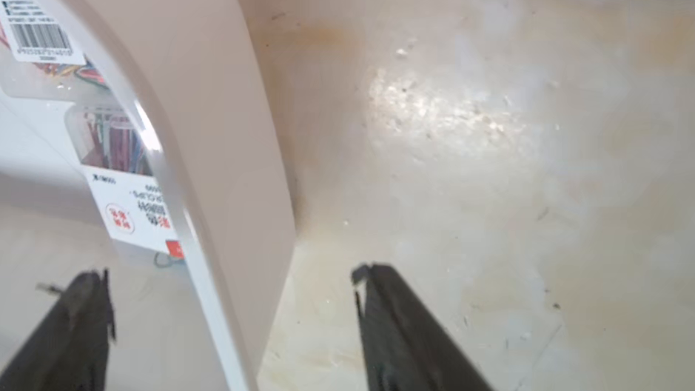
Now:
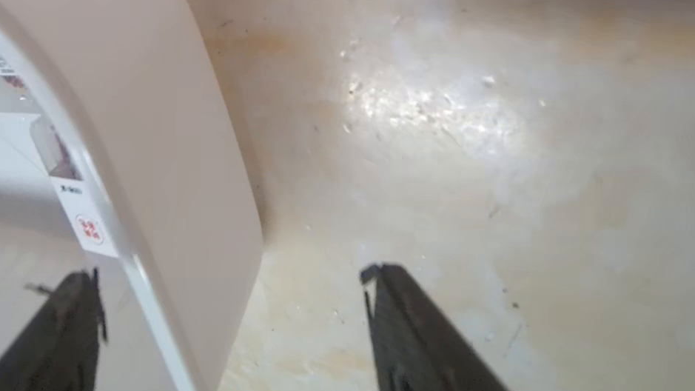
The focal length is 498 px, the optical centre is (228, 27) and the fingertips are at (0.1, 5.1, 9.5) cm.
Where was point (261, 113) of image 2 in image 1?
[306, 108]
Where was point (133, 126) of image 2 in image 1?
[200, 119]
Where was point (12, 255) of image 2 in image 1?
[32, 243]
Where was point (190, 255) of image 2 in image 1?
[245, 251]
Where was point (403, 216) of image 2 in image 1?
[448, 215]
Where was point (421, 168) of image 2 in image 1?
[471, 168]
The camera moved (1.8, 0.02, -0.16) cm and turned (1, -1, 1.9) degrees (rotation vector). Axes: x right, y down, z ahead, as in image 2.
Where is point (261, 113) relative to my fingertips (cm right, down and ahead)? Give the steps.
Match in image 1: (306, 108)
Lens distortion: small
Corrected for the turn = (306, 108) rotated by (-1, 1, -1.9) degrees = (318, 114)
Shift in x = 318 - 261 = 57 px
Pixels from centre = 318 - 228 = 90 px
Depth = (focal length · move right - pixels from centre · move ahead) / shift = (498 · 1.8 - 90 · (-0.16)) / 57 = (896.4 - (-14.4)) / 57 = 910.8 / 57 = 16.0 cm
Right of the camera ≈ 1.0 cm
Down from the camera ≈ 2.6 cm
Offset = (right, down, depth) - fingertips = (1.0, 2.6, 16.0) - (0.1, 5.1, 9.5) = (0.9, -2.5, 6.5) cm
Between the fingers? no
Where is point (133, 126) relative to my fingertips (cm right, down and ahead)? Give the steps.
Match in image 1: (200, 119)
Lens distortion: small
Corrected for the turn = (200, 119) rotated by (-1, 1, -1.9) degrees = (212, 129)
Shift in x = 212 - 133 = 79 px
Pixels from centre = 212 - 228 = -16 px
Depth = (focal length · move right - pixels from centre · move ahead) / shift = (498 · 1.8 - (-16) · (-0.16)) / 79 = (896.4 - 2.56) / 79 = 893.84 / 79 = 11.3 cm
Right of the camera ≈ -2.2 cm
Down from the camera ≈ 2.1 cm
Offset = (right, down, depth) - fingertips = (-2.2, 2.1, 11.3) - (0.1, 5.1, 9.5) = (-2.3, -3.0, 1.8) cm
Between the fingers? no
